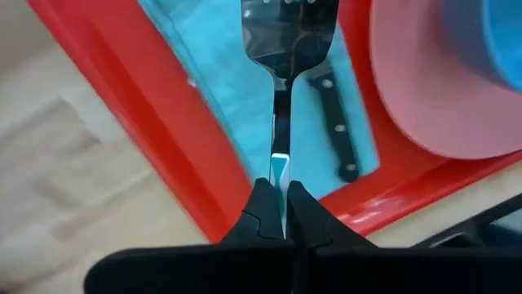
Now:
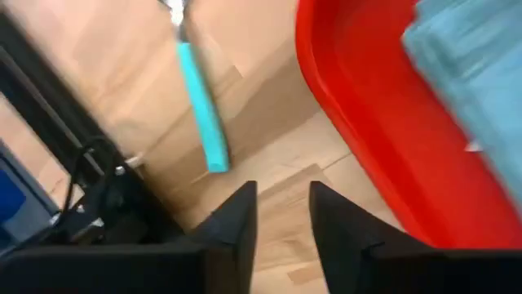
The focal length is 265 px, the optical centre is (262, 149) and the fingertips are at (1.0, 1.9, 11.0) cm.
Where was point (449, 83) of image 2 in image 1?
[163, 22]
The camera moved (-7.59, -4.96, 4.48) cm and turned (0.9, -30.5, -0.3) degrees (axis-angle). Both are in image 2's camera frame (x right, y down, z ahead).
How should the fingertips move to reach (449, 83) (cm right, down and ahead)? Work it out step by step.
Match in image 1: (163, 22)
Lens distortion: small
Corrected for the turn = (163, 22) rotated by (-0.9, 30.5, 0.3) degrees = (310, 33)
Parallax in x = 310 − 449 = -139 px
Pixels from centre = 310 − 262 = 48 px
Depth = (focal length × move right − pixels from centre × move ahead) / parallax = (265 × (-7.59) − 48 × 4.48) / (-139) = (-2011.35 − 215.04) / (-139) = -2226.39 / (-139) = 16.0 cm
Right of the camera = (x − centre x) × depth / focal length = (449 − 262) × 16.0 / 265 = 11.3 cm
Down from the camera = (y − centre y) × depth / focal length = (83 − 149) × 16.0 / 265 = -4.0 cm
From the fingertips = (right, down, depth) − fingertips = (11.3, -4.0, 16.0) − (1.0, 1.9, 11.0) = (10.3, -5.9, 5.0) cm
Between the fingers? no
